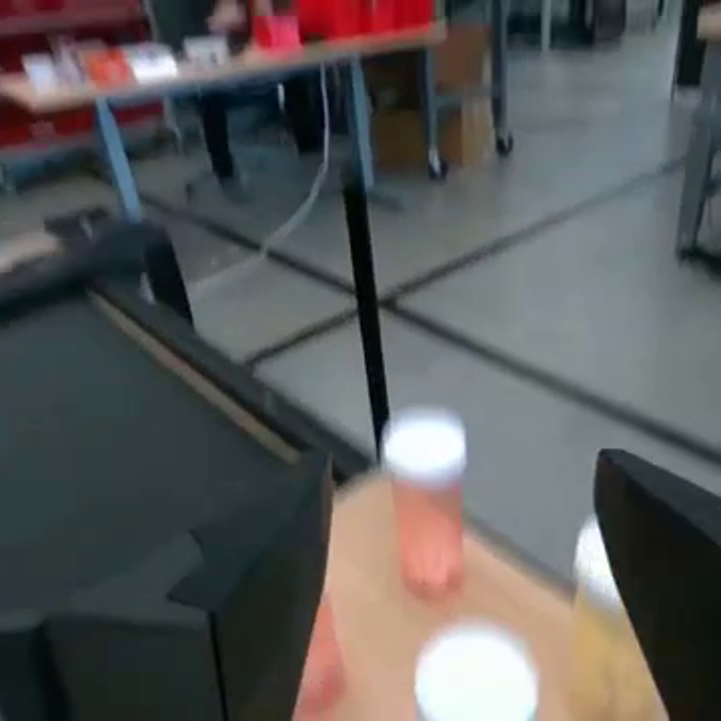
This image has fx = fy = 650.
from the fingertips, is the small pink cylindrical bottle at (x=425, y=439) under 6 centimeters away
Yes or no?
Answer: No
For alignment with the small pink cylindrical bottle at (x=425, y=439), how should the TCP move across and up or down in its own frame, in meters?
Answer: It's 0.002 meters to the left and 0.041 meters down.
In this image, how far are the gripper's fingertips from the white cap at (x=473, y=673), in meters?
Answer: 0.059 meters away.
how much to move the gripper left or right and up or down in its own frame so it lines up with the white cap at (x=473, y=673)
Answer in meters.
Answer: Aligning the claw with the white cap at (x=473, y=673) in the gripper's own frame takes 0.006 meters to the right and 0.058 meters down.
